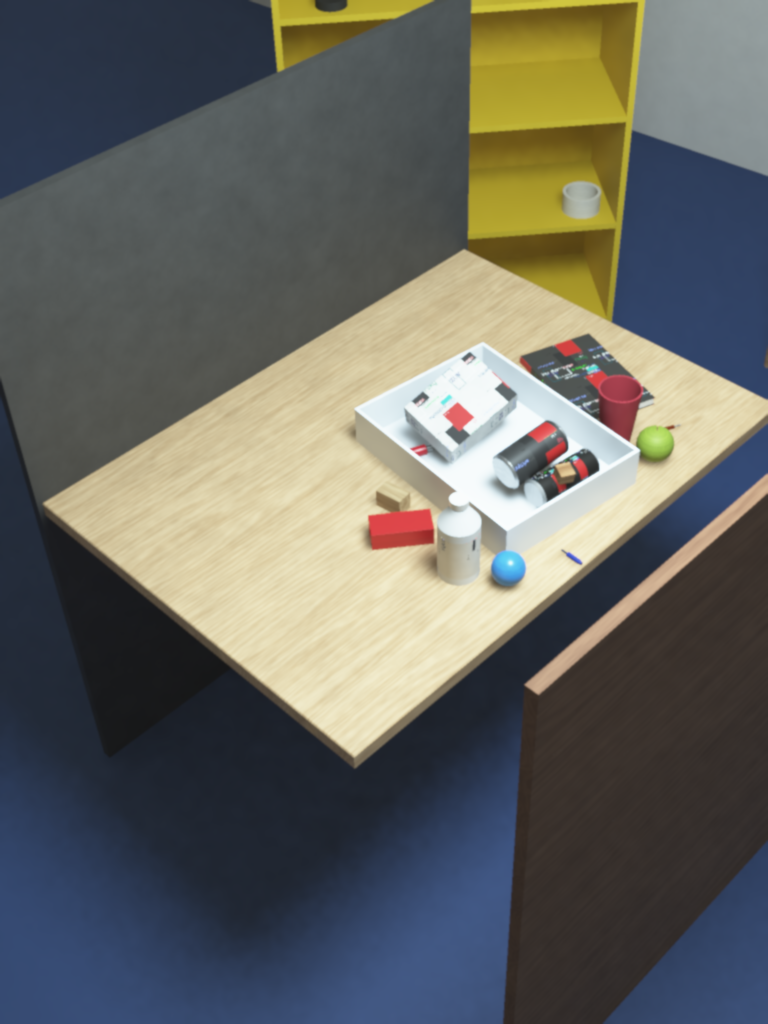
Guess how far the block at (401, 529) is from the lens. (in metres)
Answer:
About 2.21 m.
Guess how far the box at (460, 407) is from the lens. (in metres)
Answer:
About 2.34 m.
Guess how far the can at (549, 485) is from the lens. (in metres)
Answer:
About 2.25 m.
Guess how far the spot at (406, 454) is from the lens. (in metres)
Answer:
About 2.29 m.
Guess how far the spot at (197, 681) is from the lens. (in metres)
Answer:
About 2.92 m.
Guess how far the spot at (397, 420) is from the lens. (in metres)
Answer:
About 2.46 m.
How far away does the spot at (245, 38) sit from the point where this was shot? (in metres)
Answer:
About 5.34 m.
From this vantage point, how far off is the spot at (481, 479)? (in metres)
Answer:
About 2.34 m.
